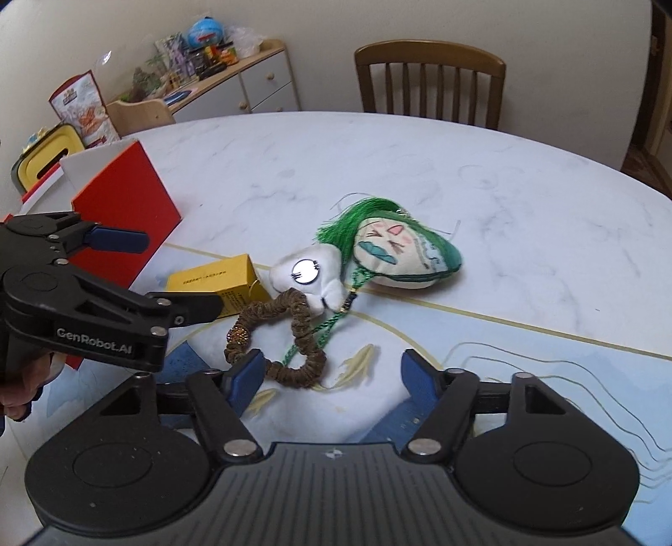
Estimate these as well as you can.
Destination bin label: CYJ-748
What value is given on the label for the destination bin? The destination bin label gives the value CYJ-748.
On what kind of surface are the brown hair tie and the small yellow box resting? A white marble-patterned table
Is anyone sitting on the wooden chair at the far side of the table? No, it is empty.
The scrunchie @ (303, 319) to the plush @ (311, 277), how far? 30 millimeters
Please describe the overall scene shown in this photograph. Several small items, including a brown hair tie, a yellow box, a small white object and a green tasselled ornament with a face, lie on a round table. Black gripper parts appear in the foreground, and a red and white box stands at the left. A wooden chair and a cabinet with assorted items on top are visible against a pale wall in the background.
